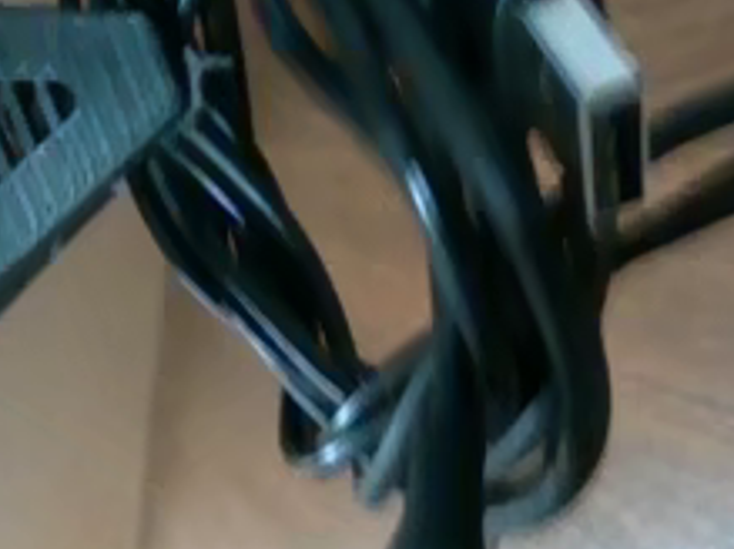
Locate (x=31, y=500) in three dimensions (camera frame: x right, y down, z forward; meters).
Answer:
(-0.268, 0.181, 0.861)

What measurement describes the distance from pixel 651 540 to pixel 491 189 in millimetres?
197

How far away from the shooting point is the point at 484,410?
4.32 inches

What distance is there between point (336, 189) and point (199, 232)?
0.364m

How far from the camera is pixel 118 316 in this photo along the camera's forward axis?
86.2 cm

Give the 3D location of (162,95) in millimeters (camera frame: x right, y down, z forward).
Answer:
(-29, -26, 158)

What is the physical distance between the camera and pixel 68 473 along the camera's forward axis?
868 millimetres

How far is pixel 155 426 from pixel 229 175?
0.735m

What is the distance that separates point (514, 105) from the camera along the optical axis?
0.106 m

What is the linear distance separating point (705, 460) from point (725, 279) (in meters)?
0.044

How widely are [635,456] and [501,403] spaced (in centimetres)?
18.8

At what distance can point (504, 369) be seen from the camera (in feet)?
0.358

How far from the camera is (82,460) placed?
0.870 m

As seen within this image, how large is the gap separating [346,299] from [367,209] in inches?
1.70

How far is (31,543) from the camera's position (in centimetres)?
86.7

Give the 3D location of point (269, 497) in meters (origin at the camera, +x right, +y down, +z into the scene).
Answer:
(-0.052, 0.120, 0.578)

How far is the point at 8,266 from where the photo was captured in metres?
0.159

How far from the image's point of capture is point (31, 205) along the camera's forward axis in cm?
15.9
